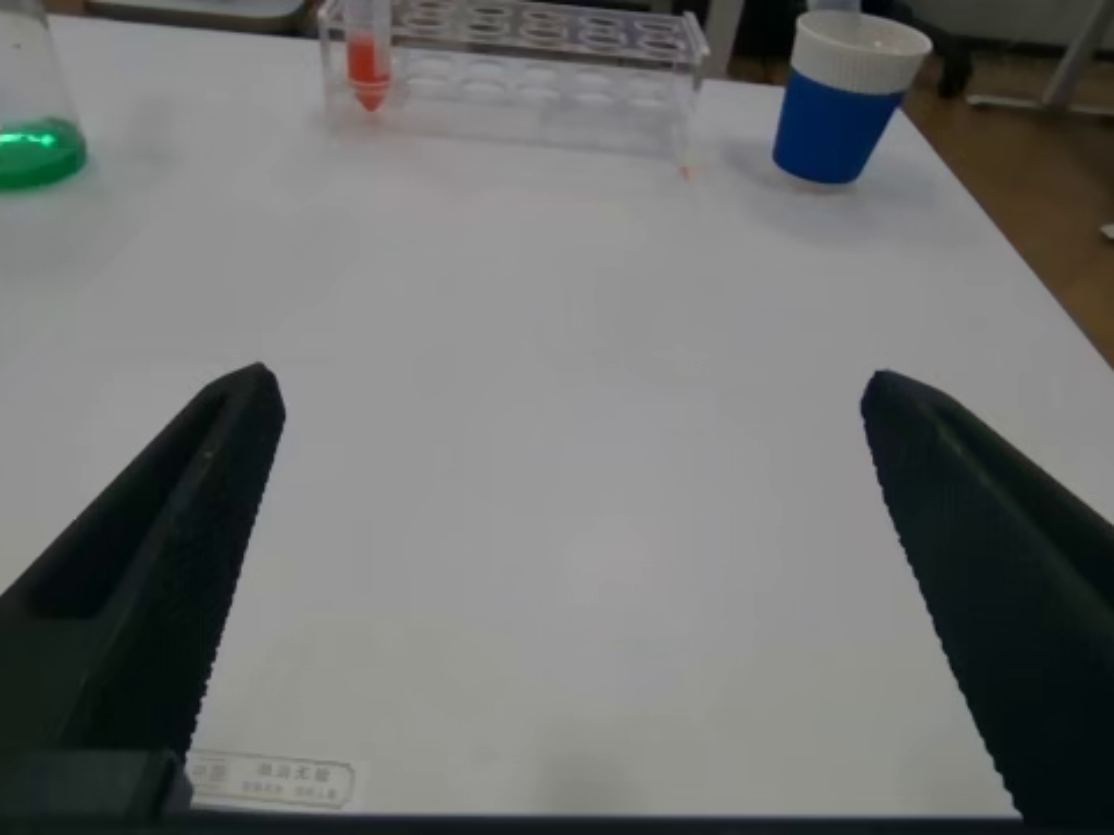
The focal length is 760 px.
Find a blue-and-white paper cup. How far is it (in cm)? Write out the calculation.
Pixel: (859, 54)
Opposite edges: (787, 88), (896, 108)
Span in pixels = sqrt((896 - 787)^2 + (108 - 88)^2) = 111 px
Actual span ≈ 6.6 cm
Depth = focal length * actual span / span in pixels = 760 * 6.6 / 111 = 45.2 cm
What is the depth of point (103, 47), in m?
0.577
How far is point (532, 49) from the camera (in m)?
0.487
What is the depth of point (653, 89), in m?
0.499
